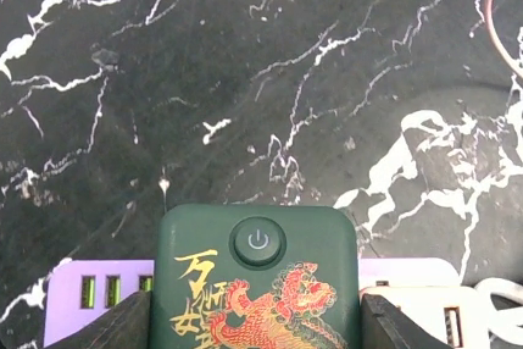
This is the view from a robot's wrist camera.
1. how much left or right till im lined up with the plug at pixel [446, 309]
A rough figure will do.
6 cm to the right
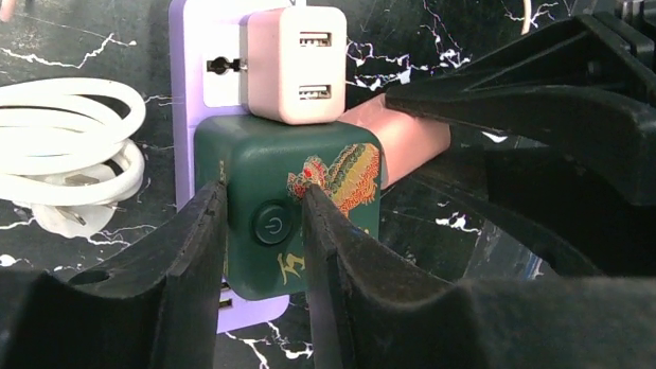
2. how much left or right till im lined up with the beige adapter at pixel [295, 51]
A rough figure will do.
1 cm to the right
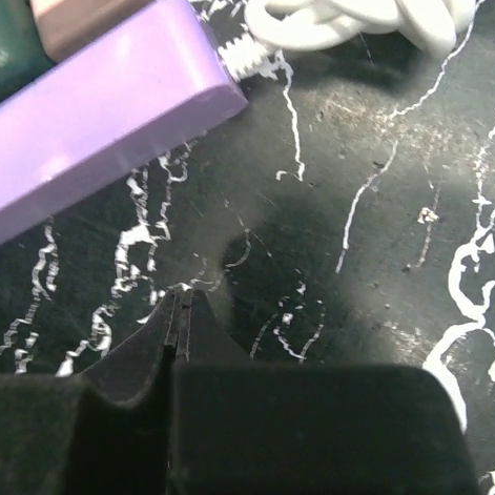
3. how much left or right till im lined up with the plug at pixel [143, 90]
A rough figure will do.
1 cm to the left
